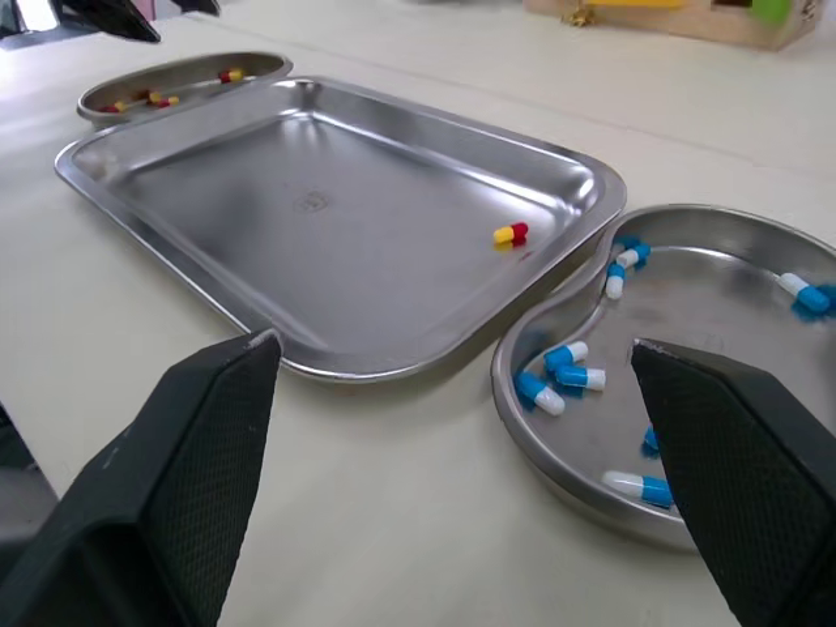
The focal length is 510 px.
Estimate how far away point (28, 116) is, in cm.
45.1
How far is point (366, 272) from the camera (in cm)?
25.4
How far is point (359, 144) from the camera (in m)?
0.372
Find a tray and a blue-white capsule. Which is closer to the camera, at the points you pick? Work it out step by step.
Tray: at (329, 209), depth ≈ 30.2 cm
Blue-white capsule: at (576, 378), depth ≈ 18.8 cm
Compare the depths: 18.8 < 30.2
Closer to the camera: blue-white capsule
